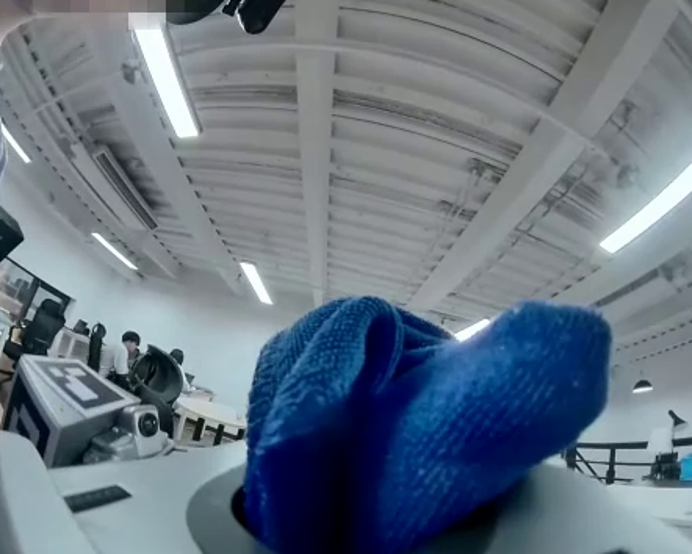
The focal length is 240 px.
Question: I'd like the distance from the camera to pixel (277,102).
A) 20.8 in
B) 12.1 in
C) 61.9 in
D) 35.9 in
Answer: C

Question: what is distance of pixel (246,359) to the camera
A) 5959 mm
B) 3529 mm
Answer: B

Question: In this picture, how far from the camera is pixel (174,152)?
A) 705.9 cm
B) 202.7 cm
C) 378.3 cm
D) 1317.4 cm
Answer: B

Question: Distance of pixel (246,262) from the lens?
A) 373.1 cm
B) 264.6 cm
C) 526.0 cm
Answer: B

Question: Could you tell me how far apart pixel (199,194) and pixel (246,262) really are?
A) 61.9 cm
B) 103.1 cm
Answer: B

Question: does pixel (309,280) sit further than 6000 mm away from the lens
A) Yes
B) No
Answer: B

